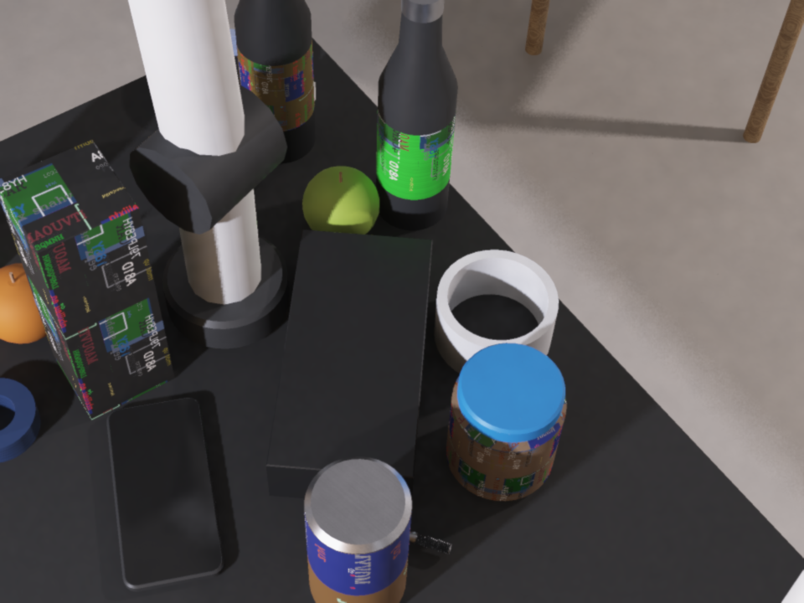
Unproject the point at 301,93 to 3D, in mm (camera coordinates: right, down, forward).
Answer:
(-81, -168, 1065)

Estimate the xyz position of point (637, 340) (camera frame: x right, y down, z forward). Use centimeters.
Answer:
(32.9, 5.4, 183.9)

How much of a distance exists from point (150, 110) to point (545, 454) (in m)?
0.487

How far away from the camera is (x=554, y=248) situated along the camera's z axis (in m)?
1.929

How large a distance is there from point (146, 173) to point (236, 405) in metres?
0.197

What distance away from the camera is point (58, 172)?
2.764 feet

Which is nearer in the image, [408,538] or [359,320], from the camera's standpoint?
[408,538]

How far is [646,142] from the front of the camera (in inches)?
80.85

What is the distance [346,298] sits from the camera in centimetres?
98.6

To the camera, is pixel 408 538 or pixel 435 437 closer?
pixel 408 538

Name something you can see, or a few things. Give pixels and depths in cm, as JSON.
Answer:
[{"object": "bottle", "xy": [416, 121], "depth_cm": 97.7}, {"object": "jar", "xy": [505, 421], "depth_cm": 86.9}]

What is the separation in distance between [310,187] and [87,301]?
241 millimetres

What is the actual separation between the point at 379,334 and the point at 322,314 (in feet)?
0.152

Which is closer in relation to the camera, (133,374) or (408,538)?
(408,538)

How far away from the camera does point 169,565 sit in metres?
0.900

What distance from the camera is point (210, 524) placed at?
91.8 centimetres

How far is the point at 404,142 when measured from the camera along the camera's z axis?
99.8cm

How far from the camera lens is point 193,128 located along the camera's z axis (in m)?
0.838
